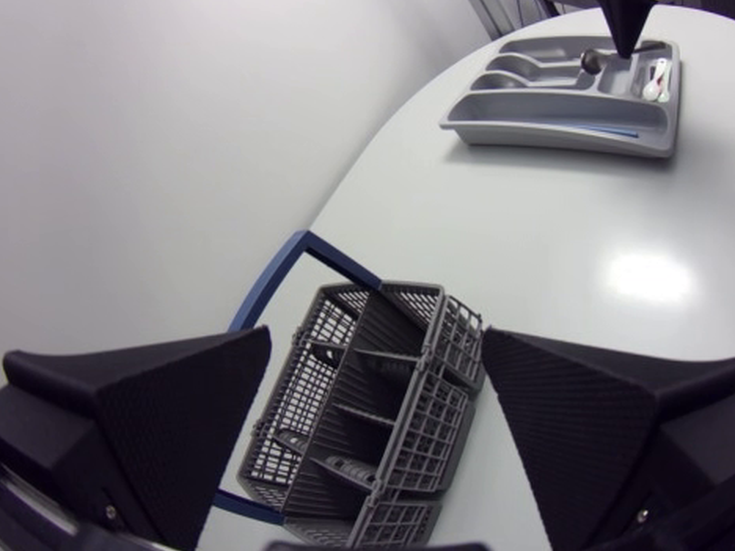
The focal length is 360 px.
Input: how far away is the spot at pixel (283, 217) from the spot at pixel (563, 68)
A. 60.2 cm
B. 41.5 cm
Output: A
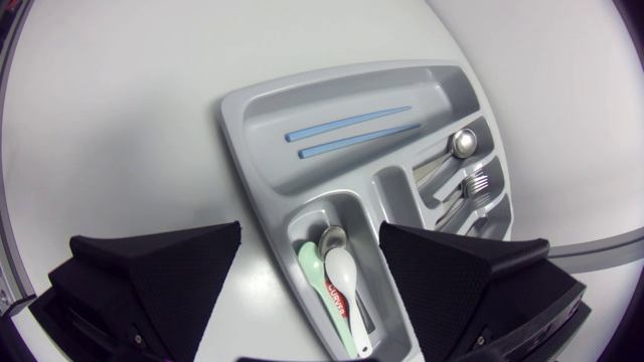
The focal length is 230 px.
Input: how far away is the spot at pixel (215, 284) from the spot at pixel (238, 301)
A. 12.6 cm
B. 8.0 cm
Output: B
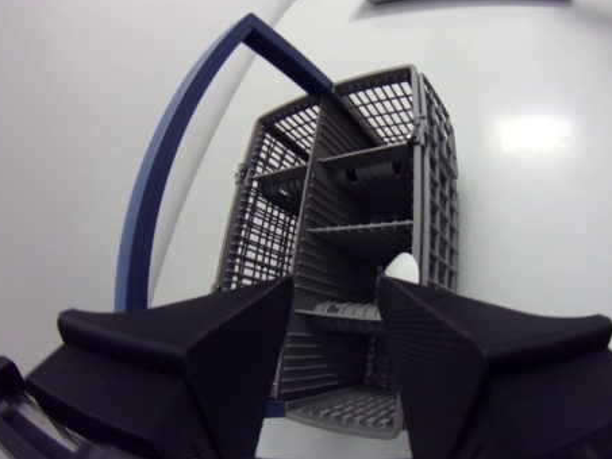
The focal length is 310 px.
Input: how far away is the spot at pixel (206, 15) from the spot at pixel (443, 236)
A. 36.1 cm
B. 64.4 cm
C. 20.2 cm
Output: B
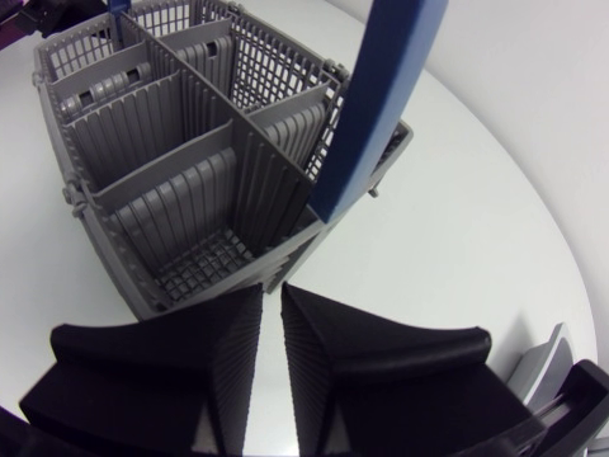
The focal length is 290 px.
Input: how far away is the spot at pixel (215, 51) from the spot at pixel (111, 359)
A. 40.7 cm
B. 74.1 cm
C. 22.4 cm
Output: C
